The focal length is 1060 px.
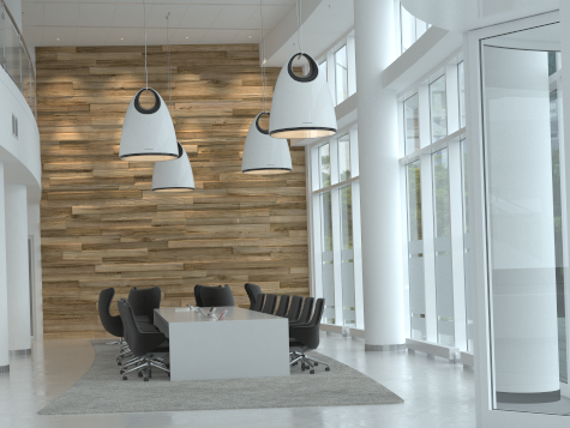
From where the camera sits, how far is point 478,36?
27.1ft

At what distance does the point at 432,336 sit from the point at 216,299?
5043mm

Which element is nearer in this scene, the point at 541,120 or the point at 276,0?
the point at 541,120

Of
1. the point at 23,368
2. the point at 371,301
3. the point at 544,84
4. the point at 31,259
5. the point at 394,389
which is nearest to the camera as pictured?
the point at 544,84

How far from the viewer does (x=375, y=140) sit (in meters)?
17.5

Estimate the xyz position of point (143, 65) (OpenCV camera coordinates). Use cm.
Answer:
(-327, -342, 2463)

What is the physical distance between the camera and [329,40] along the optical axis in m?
22.3

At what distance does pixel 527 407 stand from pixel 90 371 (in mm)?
8404

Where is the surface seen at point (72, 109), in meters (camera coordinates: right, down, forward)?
(-4.87, -2.39, 24.34)

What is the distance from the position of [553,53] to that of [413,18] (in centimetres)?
1014

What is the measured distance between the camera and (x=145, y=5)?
21116mm

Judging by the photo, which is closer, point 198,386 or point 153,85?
point 198,386

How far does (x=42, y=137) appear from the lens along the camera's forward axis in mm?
24220

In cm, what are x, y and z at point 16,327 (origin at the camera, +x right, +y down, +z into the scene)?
(-482, 204, 1886)

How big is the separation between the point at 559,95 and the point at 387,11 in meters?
10.2

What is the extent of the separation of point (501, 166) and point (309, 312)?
264 inches

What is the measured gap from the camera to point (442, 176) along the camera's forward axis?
1626 cm

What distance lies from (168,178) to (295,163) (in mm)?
4457

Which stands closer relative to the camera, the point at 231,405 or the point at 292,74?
the point at 231,405

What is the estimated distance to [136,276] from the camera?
2430cm

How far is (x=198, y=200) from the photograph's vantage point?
24.5 m

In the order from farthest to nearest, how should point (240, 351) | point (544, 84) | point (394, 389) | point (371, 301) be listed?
point (371, 301), point (240, 351), point (394, 389), point (544, 84)

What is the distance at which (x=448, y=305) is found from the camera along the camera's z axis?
52.6 feet
